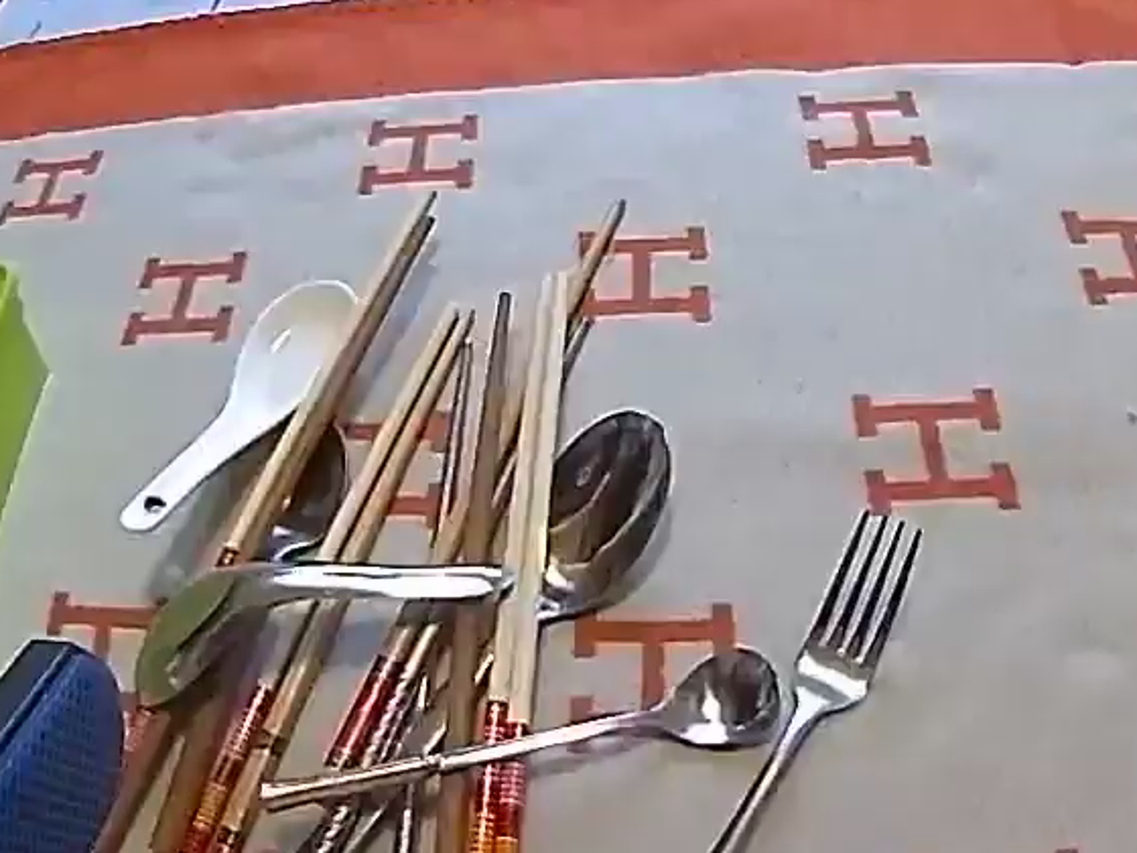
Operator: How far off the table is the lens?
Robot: around 32.3 cm
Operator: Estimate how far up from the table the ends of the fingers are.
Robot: around 20.1 cm
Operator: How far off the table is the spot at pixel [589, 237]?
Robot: around 0.0 cm
